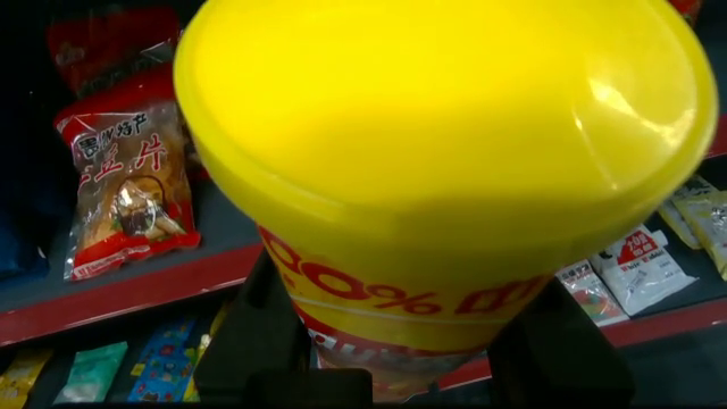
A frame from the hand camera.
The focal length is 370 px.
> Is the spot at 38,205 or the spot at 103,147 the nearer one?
The spot at 103,147
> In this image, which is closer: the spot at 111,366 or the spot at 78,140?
The spot at 78,140
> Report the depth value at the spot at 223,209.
Approx. 47.3 centimetres
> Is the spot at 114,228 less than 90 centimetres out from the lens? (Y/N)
Y
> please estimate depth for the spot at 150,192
Approx. 44.3 centimetres
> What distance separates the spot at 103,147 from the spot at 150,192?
Approx. 11.3 centimetres
